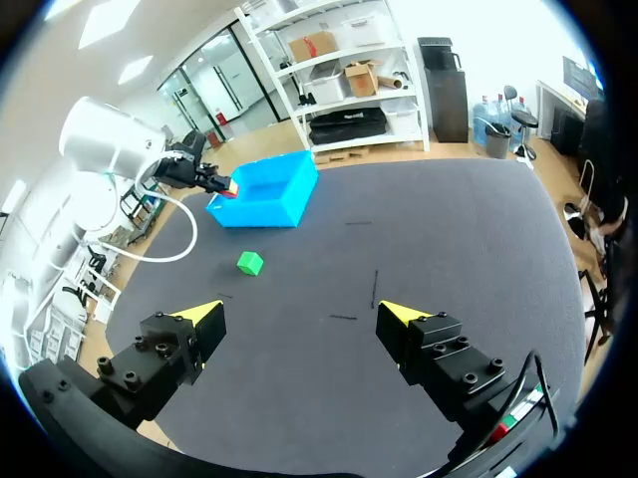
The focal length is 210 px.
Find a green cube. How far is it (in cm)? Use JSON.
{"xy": [250, 262], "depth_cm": 35.2}
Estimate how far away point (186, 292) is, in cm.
40.5
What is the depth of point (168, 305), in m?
0.397
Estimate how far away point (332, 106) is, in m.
1.487
